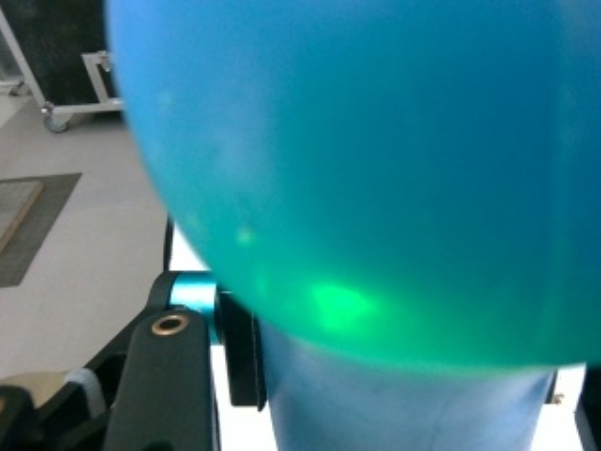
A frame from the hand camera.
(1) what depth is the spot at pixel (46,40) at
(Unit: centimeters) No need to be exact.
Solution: Roughly 174 centimeters from the viewpoint.
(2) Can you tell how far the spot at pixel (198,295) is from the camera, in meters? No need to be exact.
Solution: It's about 0.09 meters away.
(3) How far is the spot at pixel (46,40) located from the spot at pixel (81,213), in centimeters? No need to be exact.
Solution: Approximately 78 centimeters.
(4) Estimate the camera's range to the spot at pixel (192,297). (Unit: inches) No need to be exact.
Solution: It's about 4 inches away.
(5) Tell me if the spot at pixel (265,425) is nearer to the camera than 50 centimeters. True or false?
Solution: true
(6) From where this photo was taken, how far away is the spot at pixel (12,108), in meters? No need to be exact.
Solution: It's about 2.28 meters away.
